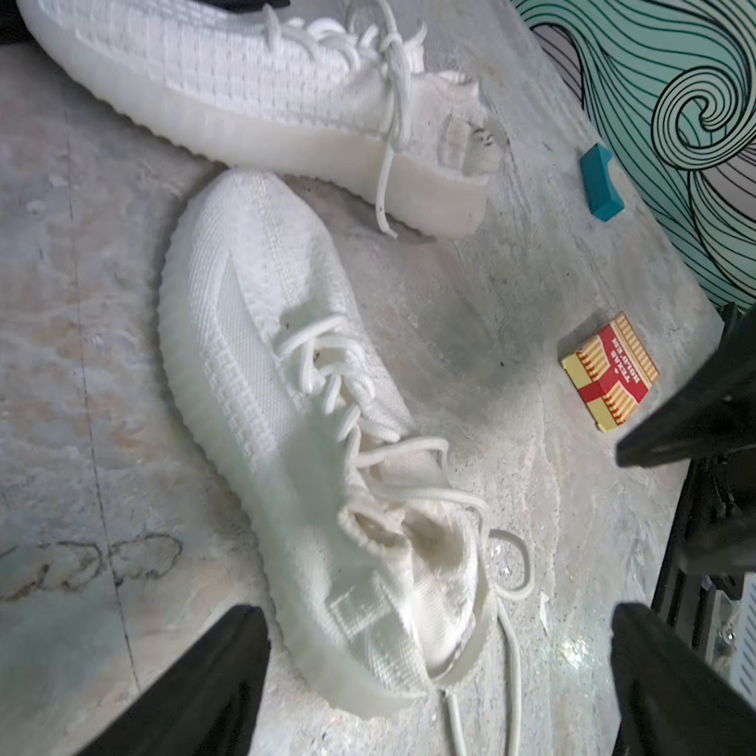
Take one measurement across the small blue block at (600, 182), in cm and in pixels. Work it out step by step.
Physical size ≈ 8.1 cm
Endpoints: (592, 147), (609, 218)
Size in pixels = √((609 − 592)² + (218 − 147)²) = 73 px
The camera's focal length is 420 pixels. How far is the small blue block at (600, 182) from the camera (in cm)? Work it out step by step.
Depth = focal length × physical size ÷ size in pixels = 420 × 8.1 ÷ 73 = 46.6 cm
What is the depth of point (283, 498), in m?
0.167
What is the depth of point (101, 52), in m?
0.179
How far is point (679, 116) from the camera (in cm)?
55.5
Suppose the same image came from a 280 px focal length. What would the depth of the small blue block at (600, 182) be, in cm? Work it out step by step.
Depth = focal length × physical size ÷ size in pixels = 280 × 8.1 ÷ 73 = 31.1 cm
